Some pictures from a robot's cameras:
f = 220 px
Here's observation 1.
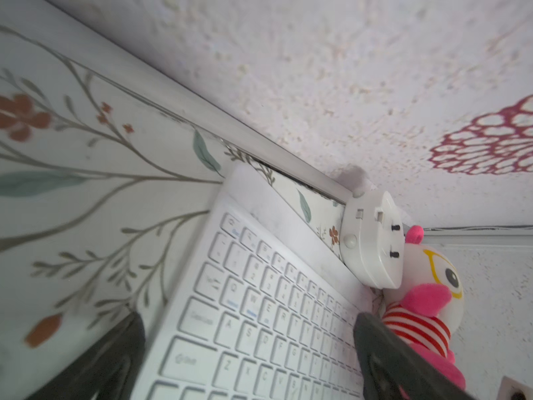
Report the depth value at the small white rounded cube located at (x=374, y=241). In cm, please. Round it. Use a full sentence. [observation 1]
The range from the camera to the small white rounded cube located at (x=374, y=241) is 21cm.
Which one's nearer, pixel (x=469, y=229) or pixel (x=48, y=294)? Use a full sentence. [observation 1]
Out of pixel (x=469, y=229) and pixel (x=48, y=294), closest to the camera is pixel (x=48, y=294).
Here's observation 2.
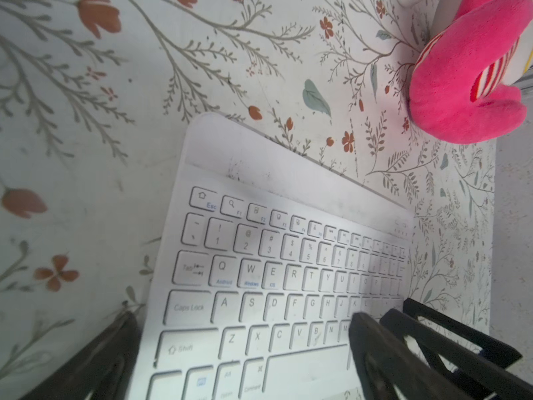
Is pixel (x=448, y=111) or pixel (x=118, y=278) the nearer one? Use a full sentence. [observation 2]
Pixel (x=448, y=111) and pixel (x=118, y=278) differ in depth, and the closer of them is pixel (x=118, y=278).
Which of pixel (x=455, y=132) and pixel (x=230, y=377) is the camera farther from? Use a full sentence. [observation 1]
In terms of distance to the camera, between pixel (x=455, y=132) and pixel (x=230, y=377) the larger belongs to pixel (x=455, y=132).
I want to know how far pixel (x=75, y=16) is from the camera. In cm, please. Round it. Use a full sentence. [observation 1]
The camera is separated from pixel (x=75, y=16) by 9cm.
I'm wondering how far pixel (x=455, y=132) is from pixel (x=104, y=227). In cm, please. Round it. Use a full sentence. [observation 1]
The distance of pixel (x=104, y=227) from pixel (x=455, y=132) is about 25cm.
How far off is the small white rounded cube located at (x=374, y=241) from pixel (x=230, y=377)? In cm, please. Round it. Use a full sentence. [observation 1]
The distance separating pixel (x=230, y=377) and the small white rounded cube located at (x=374, y=241) is roughly 16cm.
